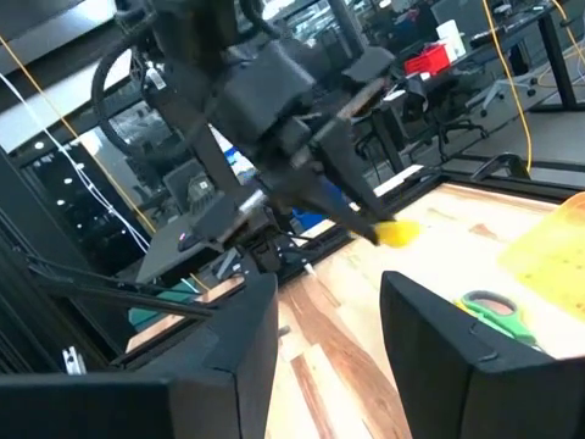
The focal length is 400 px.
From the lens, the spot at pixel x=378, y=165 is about 347.1 cm away.
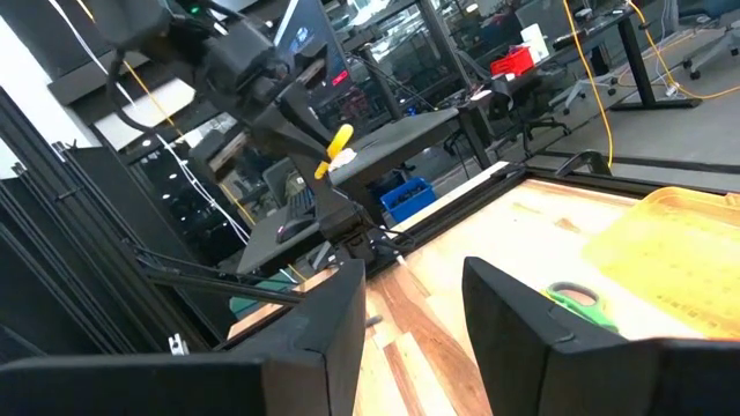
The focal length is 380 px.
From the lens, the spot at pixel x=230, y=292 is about 68.2 cm away.
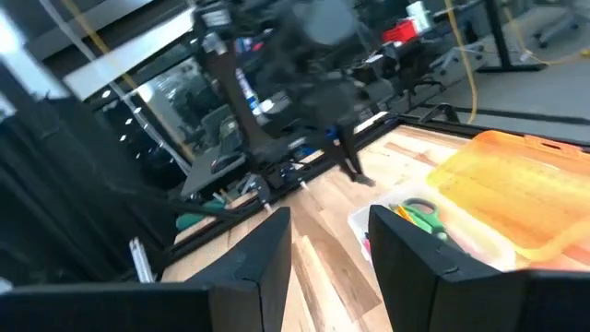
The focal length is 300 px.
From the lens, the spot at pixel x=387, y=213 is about 9.7 cm away.
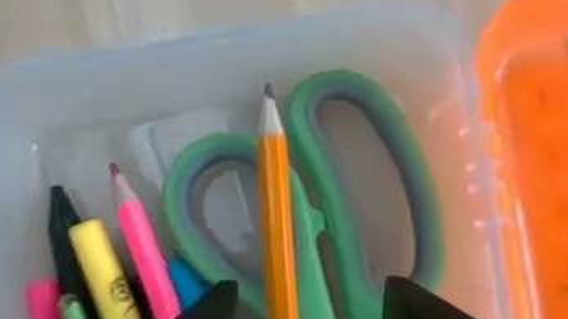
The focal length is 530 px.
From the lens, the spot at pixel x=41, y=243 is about 15.6 cm away.
